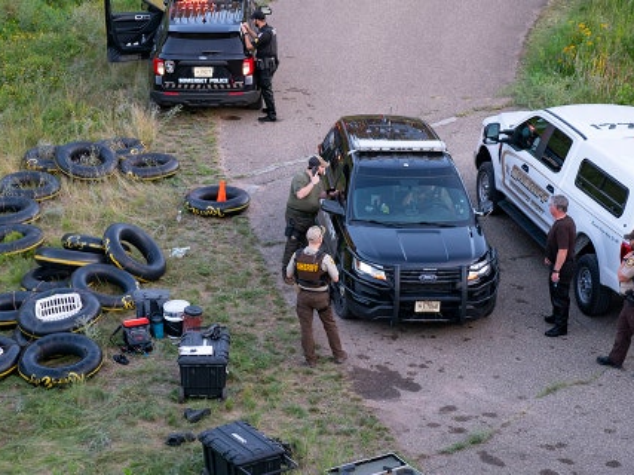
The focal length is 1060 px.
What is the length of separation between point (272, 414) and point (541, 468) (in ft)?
8.21

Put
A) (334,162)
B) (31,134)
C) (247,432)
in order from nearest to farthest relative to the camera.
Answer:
(247,432)
(334,162)
(31,134)

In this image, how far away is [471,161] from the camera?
17.3 meters

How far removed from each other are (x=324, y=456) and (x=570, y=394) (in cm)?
294

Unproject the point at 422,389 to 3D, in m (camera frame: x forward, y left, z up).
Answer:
(10.85, -1.07, -1.54)

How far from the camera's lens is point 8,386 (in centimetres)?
1038

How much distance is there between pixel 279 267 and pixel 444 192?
2328mm

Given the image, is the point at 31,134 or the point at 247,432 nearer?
the point at 247,432

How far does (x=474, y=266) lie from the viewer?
11.9 metres

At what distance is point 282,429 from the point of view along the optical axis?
9840 millimetres

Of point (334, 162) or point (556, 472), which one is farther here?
point (334, 162)

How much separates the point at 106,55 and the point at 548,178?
10673 mm

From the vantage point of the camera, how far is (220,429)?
881 centimetres

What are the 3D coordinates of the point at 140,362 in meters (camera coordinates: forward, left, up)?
(10.95, 1.83, -1.30)

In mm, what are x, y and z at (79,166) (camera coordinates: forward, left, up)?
(15386, 3464, 1029)

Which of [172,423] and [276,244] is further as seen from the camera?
[276,244]

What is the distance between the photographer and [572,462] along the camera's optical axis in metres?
9.55

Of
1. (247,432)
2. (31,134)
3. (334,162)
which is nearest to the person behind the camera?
(247,432)

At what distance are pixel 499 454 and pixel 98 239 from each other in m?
5.79

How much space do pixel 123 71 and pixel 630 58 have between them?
9.75m

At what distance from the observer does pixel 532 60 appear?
2166 cm

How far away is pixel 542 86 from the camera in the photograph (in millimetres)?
19697

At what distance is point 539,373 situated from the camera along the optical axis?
1132 cm
